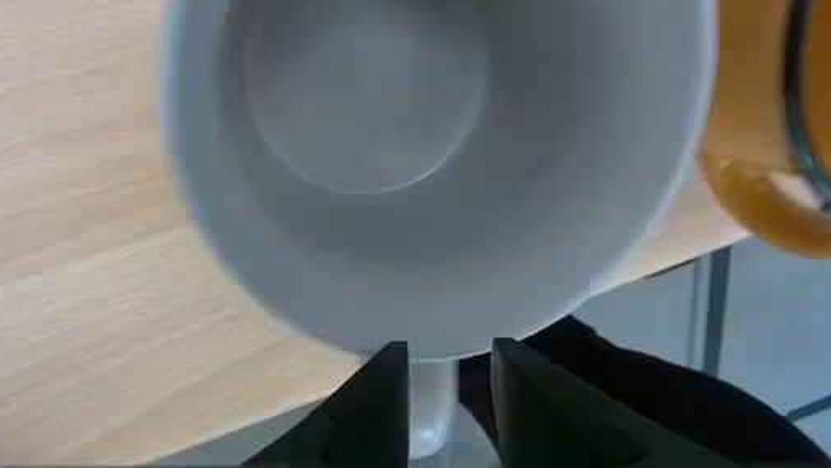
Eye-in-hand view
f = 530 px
Which direction along each gripper axis, and how far, to get the fingertips on the yellow mug, in cm? Roughly is fine. Use signs: + is right and up and forward.
[8, 4, 2]
